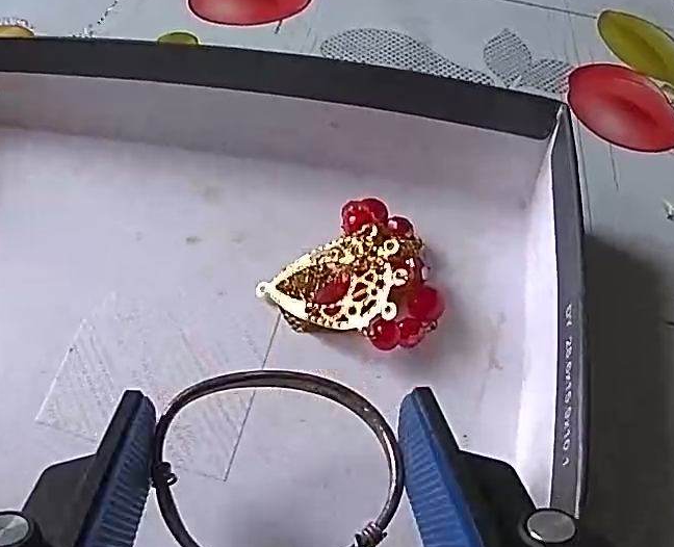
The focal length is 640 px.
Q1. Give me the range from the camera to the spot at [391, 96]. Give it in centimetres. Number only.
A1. 17.3

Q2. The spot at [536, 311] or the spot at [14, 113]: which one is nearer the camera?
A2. spot at [536, 311]

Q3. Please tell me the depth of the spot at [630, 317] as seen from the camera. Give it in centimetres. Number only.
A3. 17.2

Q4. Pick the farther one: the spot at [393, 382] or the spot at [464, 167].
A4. spot at [464, 167]

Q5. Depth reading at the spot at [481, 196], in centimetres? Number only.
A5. 18.8

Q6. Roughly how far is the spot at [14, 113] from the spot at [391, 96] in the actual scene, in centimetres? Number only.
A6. 13.0

